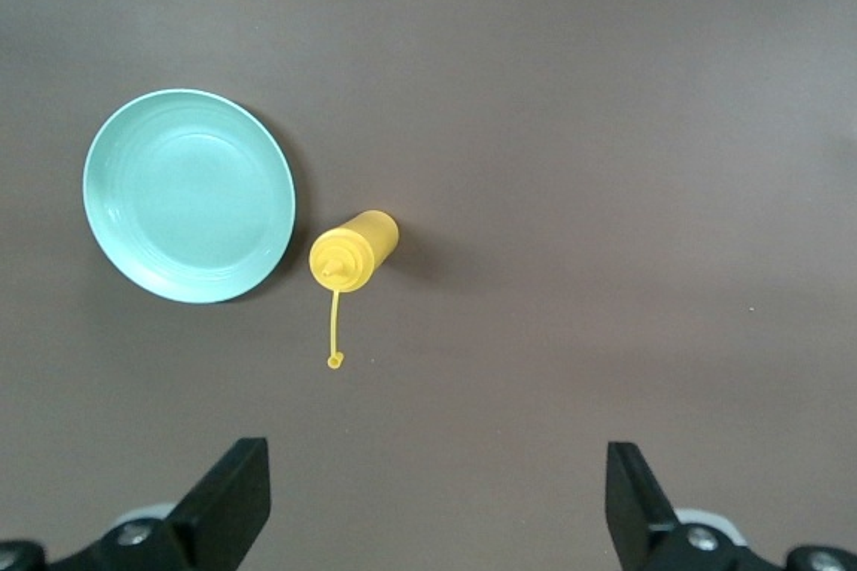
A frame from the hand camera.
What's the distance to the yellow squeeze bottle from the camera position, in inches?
roughly 15.9 in
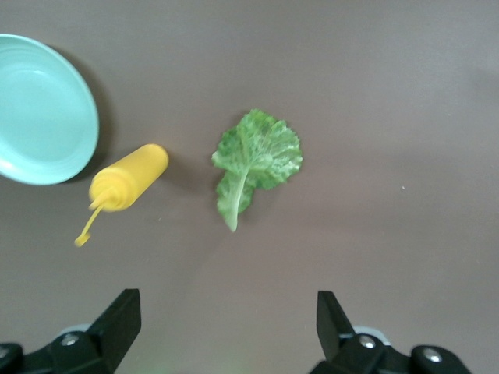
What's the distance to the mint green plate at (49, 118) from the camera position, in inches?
roughly 16.9 in
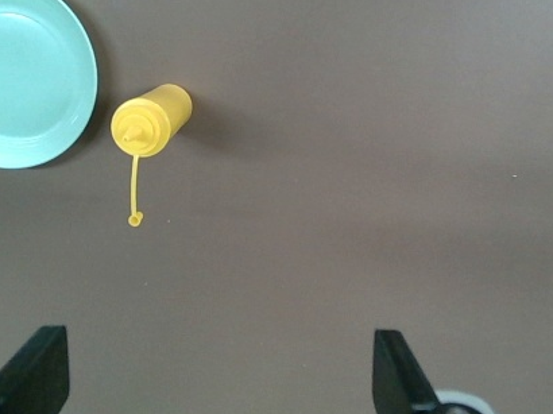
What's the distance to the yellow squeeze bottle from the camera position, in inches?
roughly 15.9 in
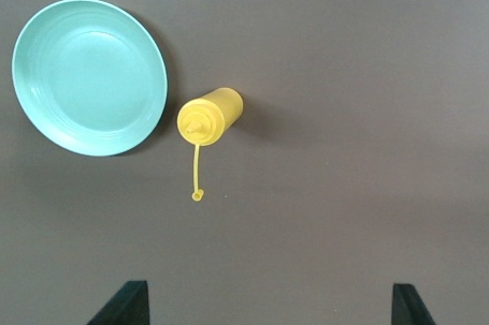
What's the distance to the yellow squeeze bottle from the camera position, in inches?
roughly 15.9 in
